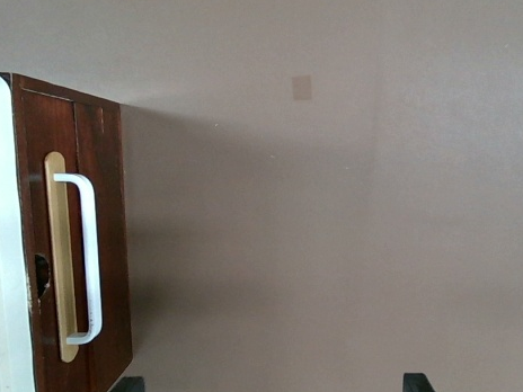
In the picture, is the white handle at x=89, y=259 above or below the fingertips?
Above
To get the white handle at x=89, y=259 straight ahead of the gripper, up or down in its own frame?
Down
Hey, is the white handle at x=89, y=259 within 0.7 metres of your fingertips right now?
Yes
